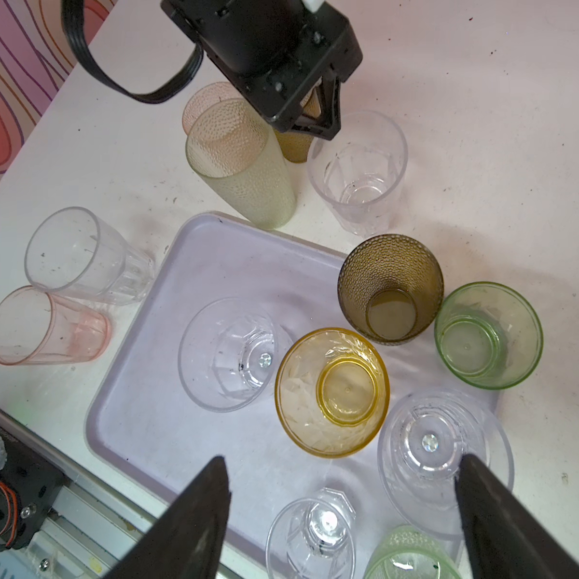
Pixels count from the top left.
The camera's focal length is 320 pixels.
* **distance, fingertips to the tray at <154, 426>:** 32.2 cm
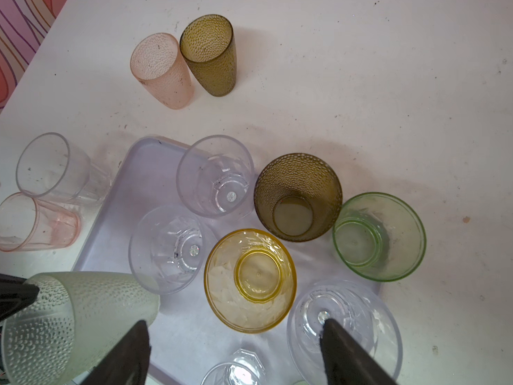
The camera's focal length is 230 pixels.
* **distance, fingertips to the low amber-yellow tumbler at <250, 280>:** 20.2 cm
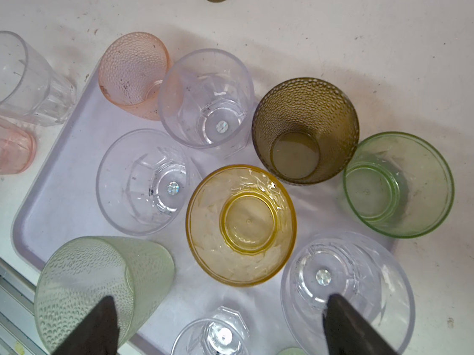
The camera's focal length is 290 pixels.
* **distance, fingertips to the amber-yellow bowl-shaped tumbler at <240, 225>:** 20.7 cm
